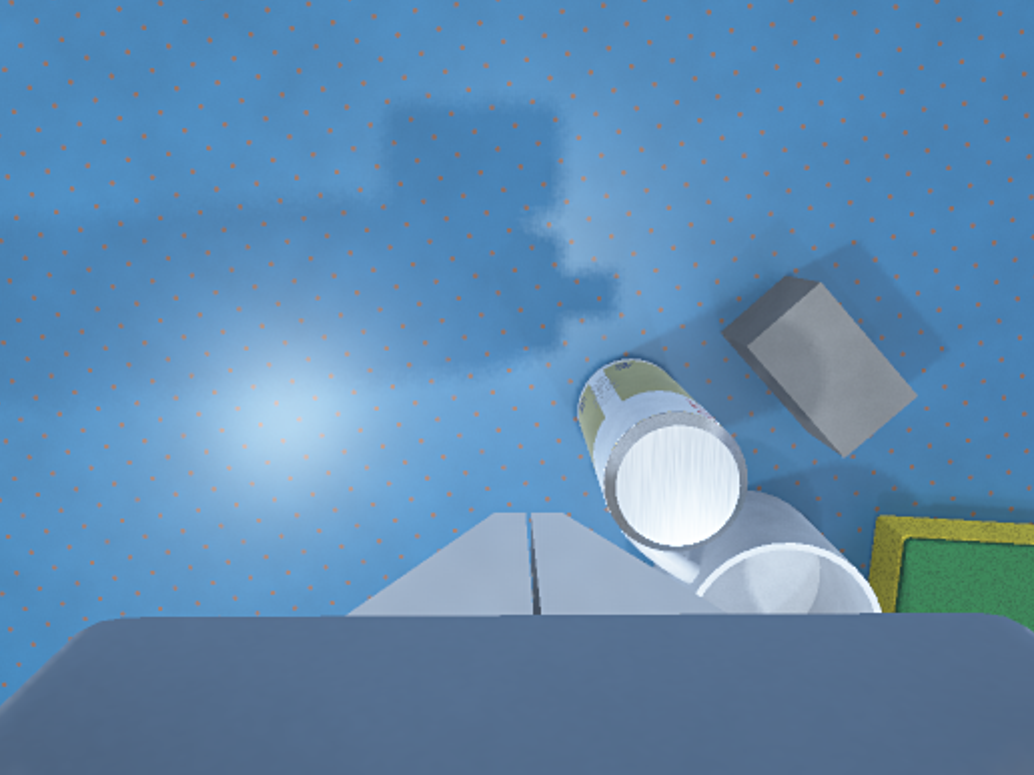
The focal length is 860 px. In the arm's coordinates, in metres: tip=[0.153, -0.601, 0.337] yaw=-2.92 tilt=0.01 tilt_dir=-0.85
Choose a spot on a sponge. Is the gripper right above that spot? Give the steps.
Sponge: pixel (986, 573)
Spot straight below the gripper: (517, 317)
Offset right in the image ≈ 0.228 m
Offset up in the image ≈ -0.120 m
Image right, in the arm's axes = (cos(yaw), sin(yaw)) = (cos(-2.92), sin(-2.92)) = (-0.976, -0.220)
Image up, in the arm's axes = (-sin(yaw), cos(yaw)) = (0.220, -0.976)
Move = offset right * image right + offset up * image up = 0.228 * (-0.976, -0.220) + (-0.120) * (0.220, -0.976) = (-0.249, 0.067) m
New position = tip + move = (0.153, -0.601) + (-0.249, 0.067) = (-0.096, -0.534) m
Distance to move = sqrt((-0.249)^2 + 0.067^2) = 0.258 m
Lined up (within 0.02 m)? 0.258 >= 0.02, so no
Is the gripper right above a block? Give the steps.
Block: pixel (818, 363)
Spot straight below the gripper: (517, 317)
Offset right in the image ≈ 0.137 m
Offset up in the image ≈ -0.015 m
Image right, in the arm's axes = (cos(yaw), sin(yaw)) = (cos(-2.92), sin(-2.92)) = (-0.976, -0.220)
Image up, in the arm's axes = (-sin(yaw), cos(yaw)) = (0.220, -0.976)
Move = offset right * image right + offset up * image up = 0.137 * (-0.976, -0.220) + (-0.015) * (0.220, -0.976) = (-0.137, -0.016) m
New position = tip + move = (0.153, -0.601) + (-0.137, -0.016) = (0.016, -0.617) m
Distance to move = sqrt((-0.137)^2 + (-0.016)^2) = 0.138 m
Lined up (within 0.02 m)? 0.138 >= 0.02, so no
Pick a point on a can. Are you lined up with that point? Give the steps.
Can: pixel (660, 457)
Spot straight below the gripper: (517, 317)
Offset right in the image ≈ 0.051 m
Offset up in the image ≈ -0.036 m
Image right, in the arm's axes = (cos(yaw), sin(yaw)) = (cos(-2.92), sin(-2.92)) = (-0.976, -0.220)
Image up, in the arm's axes = (-sin(yaw), cos(yaw)) = (0.220, -0.976)
Move = offset right * image right + offset up * image up = 0.051 * (-0.976, -0.220) + (-0.036) * (0.220, -0.976) = (-0.058, 0.024) m
New position = tip + move = (0.153, -0.601) + (-0.058, 0.024) = (0.095, -0.577) m
Distance to move = sqrt((-0.058)^2 + 0.024^2) = 0.063 m
Lined up (within 0.02 m)? 0.063 >= 0.02, so no
